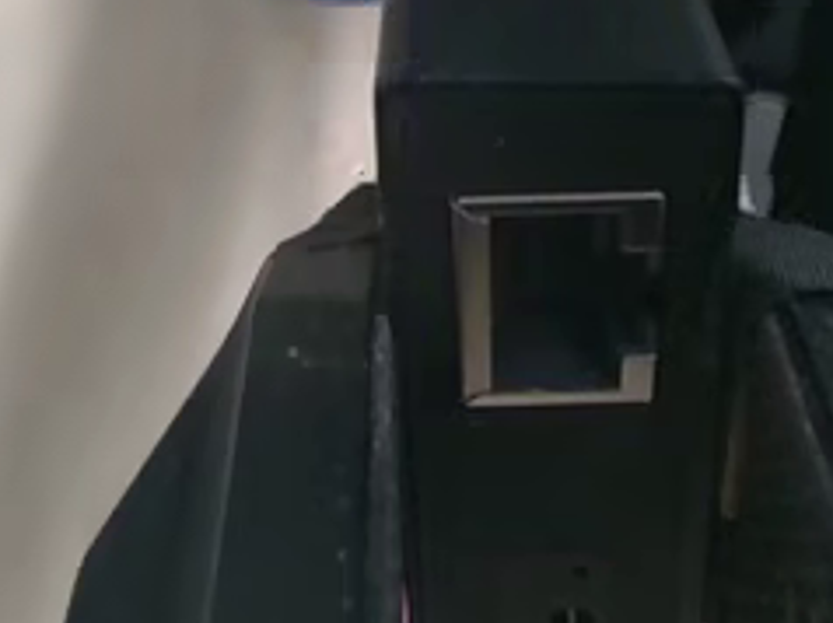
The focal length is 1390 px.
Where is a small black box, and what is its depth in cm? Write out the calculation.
Pixel: (554, 99)
Endpoints: (390, 313), (715, 313)
Size in the image = 715 - 390 = 325 px
Actual size: about 1.8 cm
Distance from the camera = focal length * actual size / size in the image = 1390 * 1.8 / 325 = 7.7 cm
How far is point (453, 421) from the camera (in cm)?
7.9
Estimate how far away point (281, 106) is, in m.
0.326
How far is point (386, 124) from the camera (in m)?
0.075
